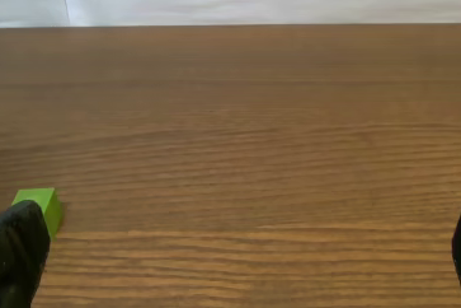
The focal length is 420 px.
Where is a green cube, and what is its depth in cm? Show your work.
Location: (53, 210)
Edges: (25, 189), (60, 220)
Size in the image = √((60 − 25)² + (220 − 189)²) = 47 px
True size ≈ 3.5 cm
Depth = focal length × true size ÷ size in the image = 420 × 3.5 ÷ 47 = 31.3 cm
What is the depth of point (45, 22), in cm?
61.5
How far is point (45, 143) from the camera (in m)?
0.39
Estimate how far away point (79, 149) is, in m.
0.39
